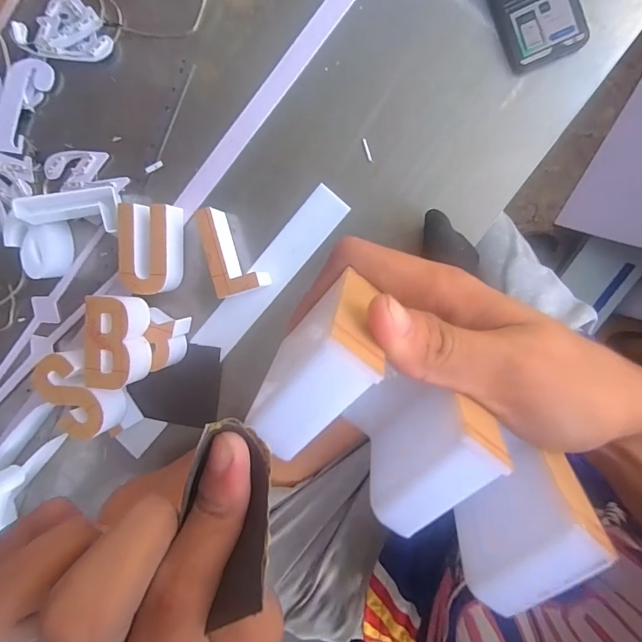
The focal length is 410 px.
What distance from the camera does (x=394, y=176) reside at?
1.570 ft

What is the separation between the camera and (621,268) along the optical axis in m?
1.029

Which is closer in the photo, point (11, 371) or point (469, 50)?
point (469, 50)

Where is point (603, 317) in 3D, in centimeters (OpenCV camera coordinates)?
(75.2, -1.0, 105.6)

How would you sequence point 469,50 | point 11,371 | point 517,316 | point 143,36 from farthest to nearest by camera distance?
1. point 11,371
2. point 143,36
3. point 469,50
4. point 517,316

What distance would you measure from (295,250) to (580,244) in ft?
3.198

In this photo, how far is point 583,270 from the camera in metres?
1.104

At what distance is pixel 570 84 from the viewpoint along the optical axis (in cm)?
42.9

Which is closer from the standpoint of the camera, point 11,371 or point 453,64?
point 453,64

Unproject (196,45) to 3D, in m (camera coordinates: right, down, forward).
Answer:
(-0.158, -0.352, 0.505)

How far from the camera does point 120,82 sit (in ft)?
1.727

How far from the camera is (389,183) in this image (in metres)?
0.481

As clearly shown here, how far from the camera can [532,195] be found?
44.66 inches

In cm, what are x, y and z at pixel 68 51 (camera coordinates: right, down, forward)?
(-33.1, -35.4, 52.4)

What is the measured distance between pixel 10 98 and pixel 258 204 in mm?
387

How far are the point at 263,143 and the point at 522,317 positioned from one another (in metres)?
0.437

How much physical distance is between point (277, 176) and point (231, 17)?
0.210m

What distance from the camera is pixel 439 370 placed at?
123 millimetres

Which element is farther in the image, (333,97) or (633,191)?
(633,191)

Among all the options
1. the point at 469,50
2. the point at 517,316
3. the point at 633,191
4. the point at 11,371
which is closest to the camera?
the point at 517,316

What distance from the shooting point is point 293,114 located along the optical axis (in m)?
0.483

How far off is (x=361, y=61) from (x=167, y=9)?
26.4 centimetres

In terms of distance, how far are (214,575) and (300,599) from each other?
0.425m
